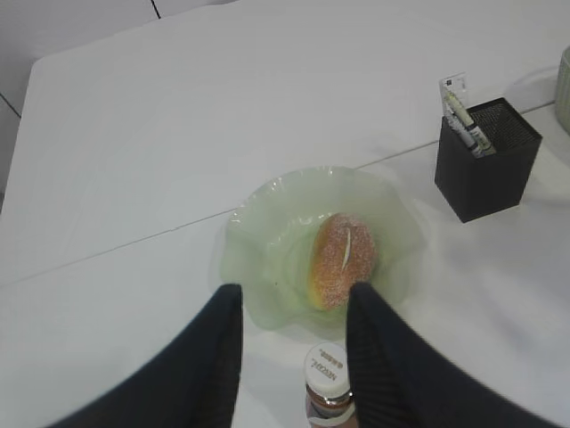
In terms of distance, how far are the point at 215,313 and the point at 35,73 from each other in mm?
1036

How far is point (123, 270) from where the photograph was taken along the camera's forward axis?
1.858 ft

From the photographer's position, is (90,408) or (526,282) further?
(526,282)

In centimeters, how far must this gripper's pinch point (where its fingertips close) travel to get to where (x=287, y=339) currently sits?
36.4

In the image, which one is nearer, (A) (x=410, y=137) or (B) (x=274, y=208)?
(B) (x=274, y=208)

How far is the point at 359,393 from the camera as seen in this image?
0.104m

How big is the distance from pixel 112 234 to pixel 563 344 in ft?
1.783

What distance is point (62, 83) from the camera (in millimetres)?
896

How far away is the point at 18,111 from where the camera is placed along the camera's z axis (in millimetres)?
1064

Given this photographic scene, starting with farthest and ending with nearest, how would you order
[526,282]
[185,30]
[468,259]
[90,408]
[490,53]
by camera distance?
1. [185,30]
2. [490,53]
3. [468,259]
4. [526,282]
5. [90,408]

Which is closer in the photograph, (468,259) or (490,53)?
(468,259)

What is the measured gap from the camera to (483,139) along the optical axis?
481 mm

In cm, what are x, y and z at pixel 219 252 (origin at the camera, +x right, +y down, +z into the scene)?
(-8.4, 6.7, 55.4)

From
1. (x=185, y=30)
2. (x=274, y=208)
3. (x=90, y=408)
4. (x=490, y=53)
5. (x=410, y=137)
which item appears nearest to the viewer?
(x=90, y=408)

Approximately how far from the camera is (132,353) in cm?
49.1

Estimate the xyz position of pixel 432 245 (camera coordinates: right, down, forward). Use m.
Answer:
(0.168, 0.053, 0.504)

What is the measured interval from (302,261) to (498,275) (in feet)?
0.694

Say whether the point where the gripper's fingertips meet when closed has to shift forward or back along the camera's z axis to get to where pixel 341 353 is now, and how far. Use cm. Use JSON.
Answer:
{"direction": "forward", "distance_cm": 16.1}

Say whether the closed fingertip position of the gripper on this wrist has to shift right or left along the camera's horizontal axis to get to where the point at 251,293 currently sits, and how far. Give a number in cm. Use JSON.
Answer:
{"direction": "left", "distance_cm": 3.9}

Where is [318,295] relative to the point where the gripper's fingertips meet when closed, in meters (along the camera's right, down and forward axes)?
(0.031, 0.066, 0.327)

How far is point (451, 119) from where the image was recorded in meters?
0.470

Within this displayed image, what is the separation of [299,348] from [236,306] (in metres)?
0.376

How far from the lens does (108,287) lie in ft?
1.817

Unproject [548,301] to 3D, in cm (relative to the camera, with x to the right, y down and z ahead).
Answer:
(26.1, 10.1, 43.9)

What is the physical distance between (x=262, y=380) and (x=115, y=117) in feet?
1.812

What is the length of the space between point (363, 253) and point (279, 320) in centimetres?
11.0

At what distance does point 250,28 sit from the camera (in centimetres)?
89.2
